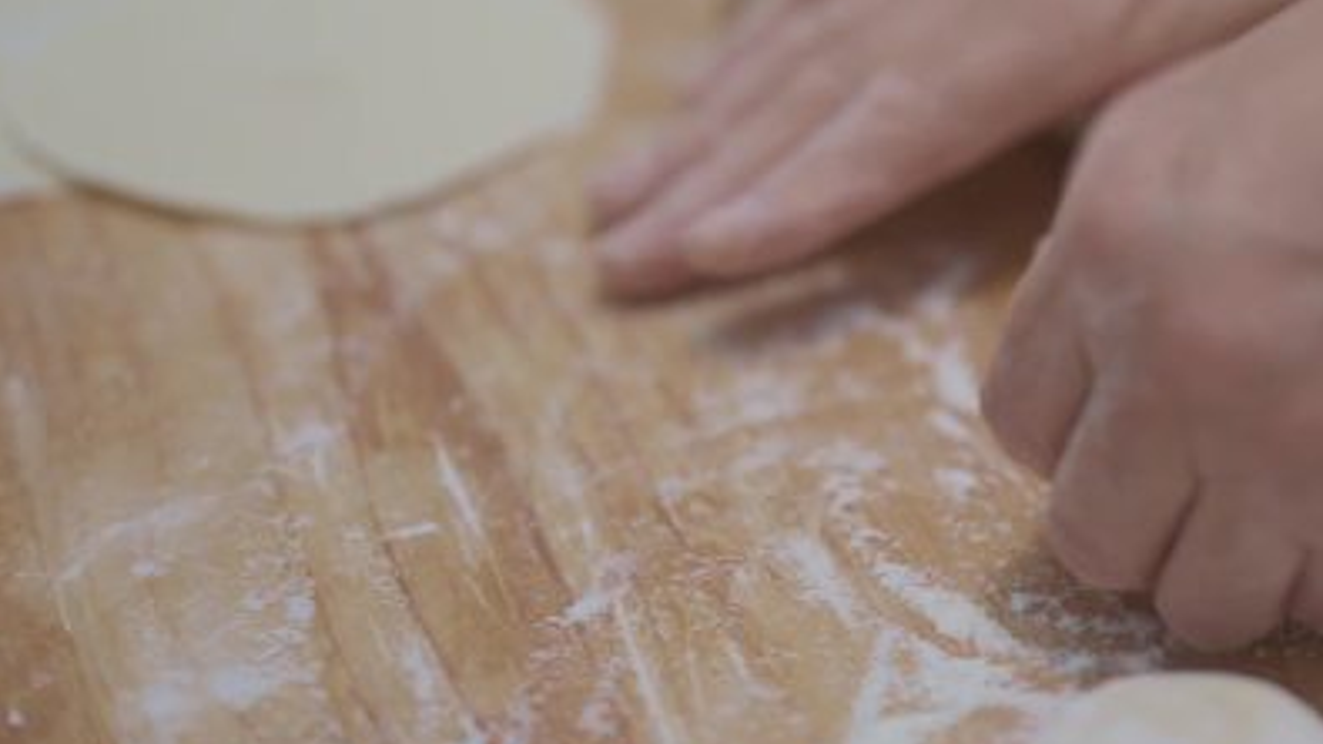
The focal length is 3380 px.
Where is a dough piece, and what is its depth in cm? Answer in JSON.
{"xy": [309, 85], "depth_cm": 56.3}
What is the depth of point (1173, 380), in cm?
41.8
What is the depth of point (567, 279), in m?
0.527
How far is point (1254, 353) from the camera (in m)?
0.415
